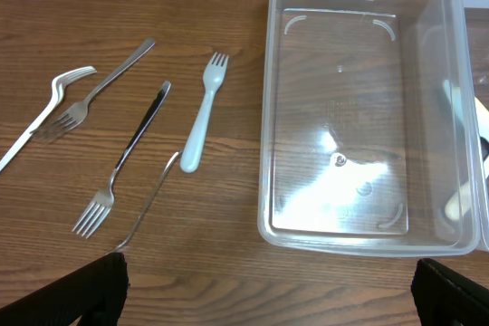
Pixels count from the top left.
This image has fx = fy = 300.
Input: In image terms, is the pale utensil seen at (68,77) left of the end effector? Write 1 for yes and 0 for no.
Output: 1
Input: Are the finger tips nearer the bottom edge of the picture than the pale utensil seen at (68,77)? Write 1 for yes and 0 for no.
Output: 1.
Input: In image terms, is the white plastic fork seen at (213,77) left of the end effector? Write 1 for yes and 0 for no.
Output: 1
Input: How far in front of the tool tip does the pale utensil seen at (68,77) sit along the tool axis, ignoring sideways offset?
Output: 301 millimetres.
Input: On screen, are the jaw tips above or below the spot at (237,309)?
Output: Above.
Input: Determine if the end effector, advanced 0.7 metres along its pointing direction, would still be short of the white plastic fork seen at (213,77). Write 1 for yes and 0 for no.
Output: 0
